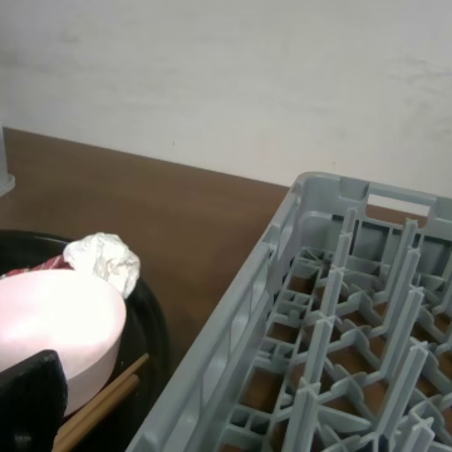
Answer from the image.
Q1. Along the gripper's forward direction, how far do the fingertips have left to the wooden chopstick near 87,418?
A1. 10.5 centimeters

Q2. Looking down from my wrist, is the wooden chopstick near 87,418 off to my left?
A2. Yes

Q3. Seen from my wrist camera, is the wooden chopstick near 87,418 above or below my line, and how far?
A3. Down: 14.2 centimeters

